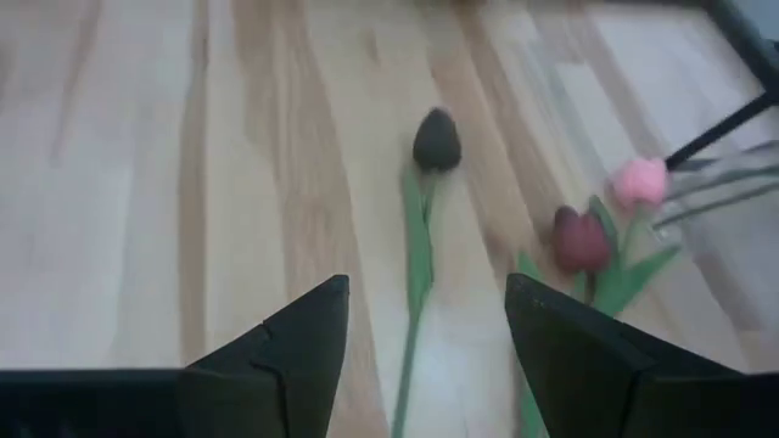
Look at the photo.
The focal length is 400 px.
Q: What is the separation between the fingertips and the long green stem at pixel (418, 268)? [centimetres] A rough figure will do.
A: 14 centimetres.
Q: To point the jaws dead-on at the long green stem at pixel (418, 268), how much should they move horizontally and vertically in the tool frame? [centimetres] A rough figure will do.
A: 1 centimetre to the right and 6 centimetres down.
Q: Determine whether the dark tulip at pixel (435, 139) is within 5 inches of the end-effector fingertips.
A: No.
